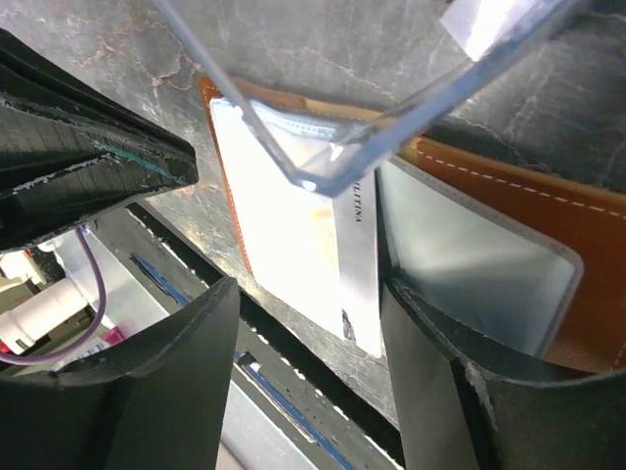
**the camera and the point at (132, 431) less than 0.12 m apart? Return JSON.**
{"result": true}

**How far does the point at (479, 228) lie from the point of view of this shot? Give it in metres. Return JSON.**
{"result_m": 0.105}

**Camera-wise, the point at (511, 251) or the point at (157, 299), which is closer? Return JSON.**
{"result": "point at (511, 251)"}

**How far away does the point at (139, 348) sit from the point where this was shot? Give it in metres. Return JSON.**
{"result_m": 0.085}

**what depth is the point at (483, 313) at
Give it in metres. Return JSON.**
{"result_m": 0.116}

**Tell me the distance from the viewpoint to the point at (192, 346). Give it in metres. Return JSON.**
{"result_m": 0.098}

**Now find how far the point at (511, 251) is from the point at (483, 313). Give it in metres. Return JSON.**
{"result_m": 0.023}

